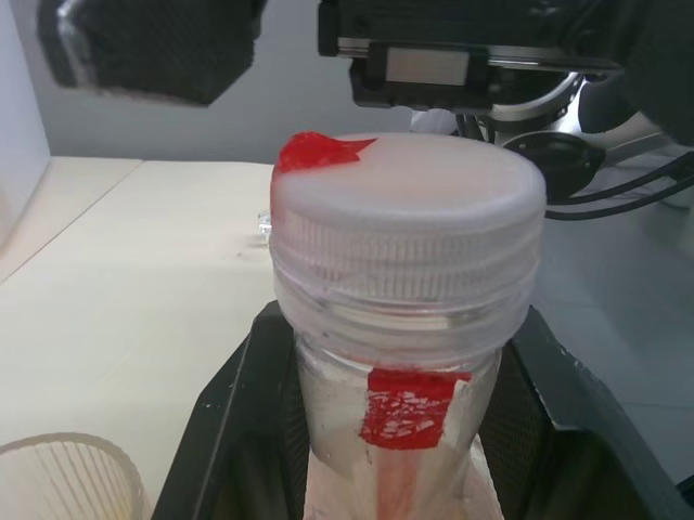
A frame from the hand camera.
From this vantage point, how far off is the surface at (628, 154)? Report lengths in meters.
0.255
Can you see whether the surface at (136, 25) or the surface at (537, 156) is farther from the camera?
surface at (537, 156)
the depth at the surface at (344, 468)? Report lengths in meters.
0.068
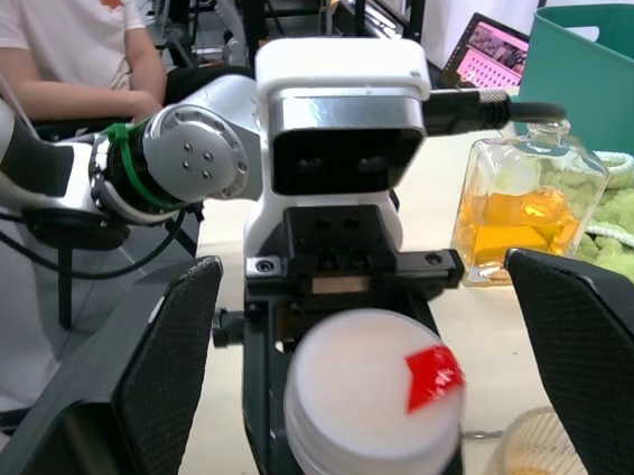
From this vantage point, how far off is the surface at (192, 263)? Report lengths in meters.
0.095
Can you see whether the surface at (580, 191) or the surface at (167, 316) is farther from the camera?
surface at (580, 191)
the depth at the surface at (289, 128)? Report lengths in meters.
0.108
